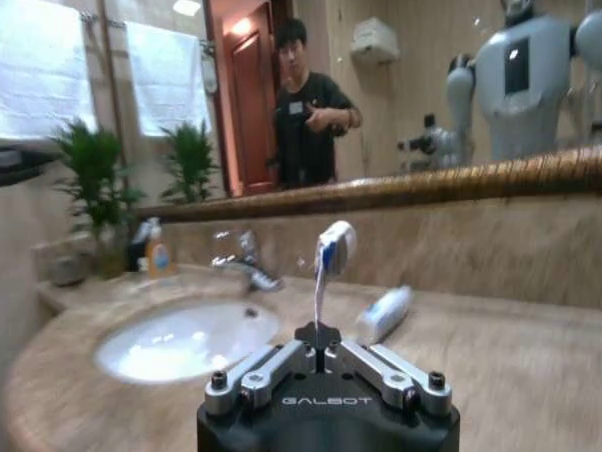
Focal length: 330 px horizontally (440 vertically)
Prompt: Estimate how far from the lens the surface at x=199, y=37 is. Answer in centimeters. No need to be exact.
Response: 189 centimeters

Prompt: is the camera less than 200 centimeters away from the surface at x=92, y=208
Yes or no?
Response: yes

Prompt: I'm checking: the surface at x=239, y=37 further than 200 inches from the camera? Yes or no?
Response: no

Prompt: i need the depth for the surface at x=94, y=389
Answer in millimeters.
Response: 505 millimeters

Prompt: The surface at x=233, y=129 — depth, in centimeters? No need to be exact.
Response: 297 centimeters

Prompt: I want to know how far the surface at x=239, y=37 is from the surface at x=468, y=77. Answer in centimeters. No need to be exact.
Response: 222 centimeters

